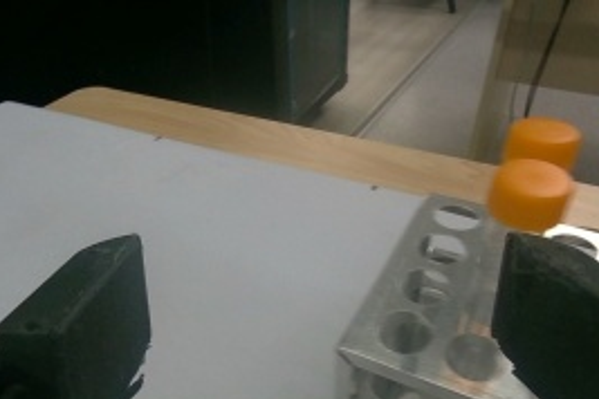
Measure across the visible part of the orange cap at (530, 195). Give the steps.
True size ≈ 1.9 cm
Edges: (494, 183), (564, 207)
Size in the image = √((564 − 494)² + (207 − 183)²) = 74 px
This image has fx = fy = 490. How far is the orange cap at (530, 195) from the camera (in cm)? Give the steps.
Depth = focal length × true size / size in the image = 490 × 1.9 / 74 = 12.6 cm
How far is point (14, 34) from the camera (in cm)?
112.5
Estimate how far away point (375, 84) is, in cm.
222.6
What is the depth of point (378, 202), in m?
0.345
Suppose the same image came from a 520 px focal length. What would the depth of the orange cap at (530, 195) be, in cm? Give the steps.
Depth = focal length × true size / size in the image = 520 × 1.9 / 74 = 13.4 cm
